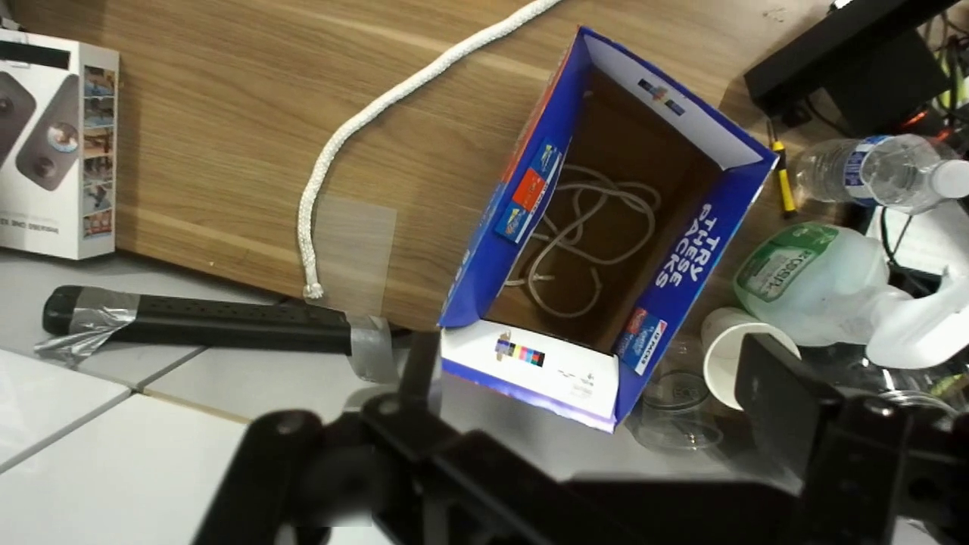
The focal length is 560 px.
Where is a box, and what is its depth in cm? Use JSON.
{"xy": [621, 122], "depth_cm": 60.1}
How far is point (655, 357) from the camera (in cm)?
42.1
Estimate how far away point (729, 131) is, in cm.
38.8
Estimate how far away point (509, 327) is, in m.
0.48
